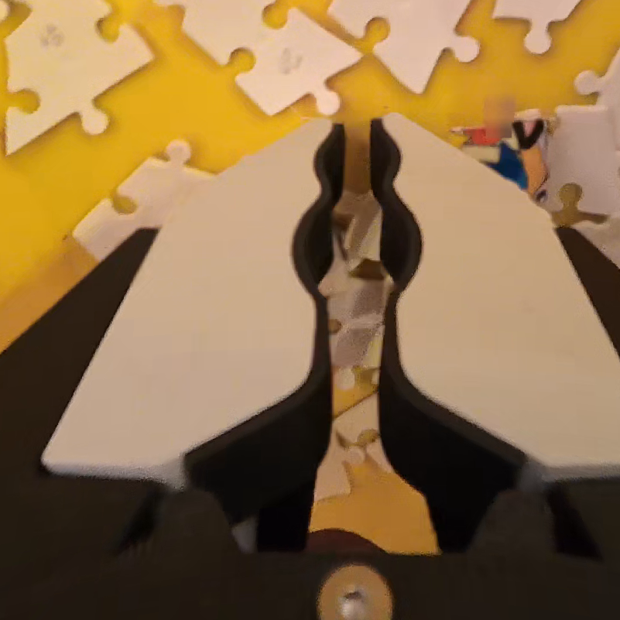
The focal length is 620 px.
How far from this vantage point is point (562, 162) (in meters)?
0.138

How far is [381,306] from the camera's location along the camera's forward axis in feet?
0.532

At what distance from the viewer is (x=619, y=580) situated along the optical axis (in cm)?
5.5

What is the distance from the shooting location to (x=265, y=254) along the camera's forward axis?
9.0 centimetres

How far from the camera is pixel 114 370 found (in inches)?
3.06

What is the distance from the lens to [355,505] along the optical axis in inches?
7.57
